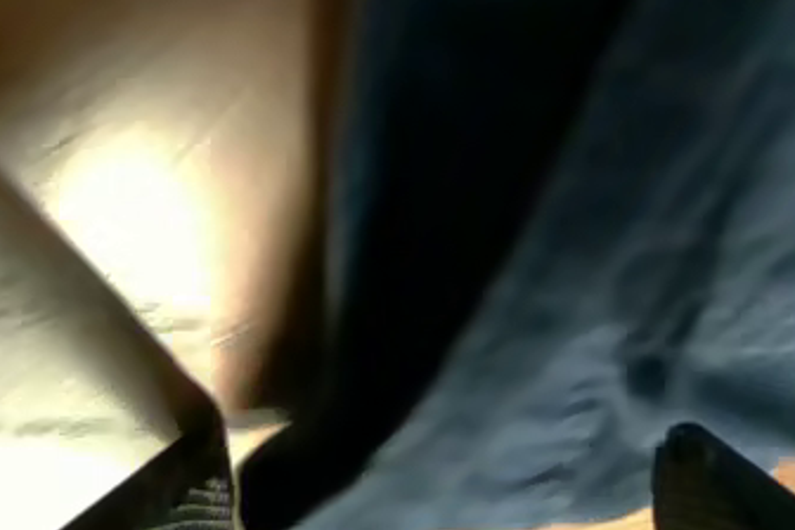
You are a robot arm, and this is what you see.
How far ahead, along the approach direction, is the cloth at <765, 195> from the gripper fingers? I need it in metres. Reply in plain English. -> The cloth at <765, 195> lies ahead of the gripper tips, along the gripper axis, by 0.017 metres.
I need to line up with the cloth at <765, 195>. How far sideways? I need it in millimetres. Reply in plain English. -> The off-center distance of the cloth at <765, 195> from the gripper centerline is 42 millimetres right.
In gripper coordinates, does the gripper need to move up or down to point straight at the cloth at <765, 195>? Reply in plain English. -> For pointing at the cloth at <765, 195>, the required vertical shift in gripper coordinates is up.
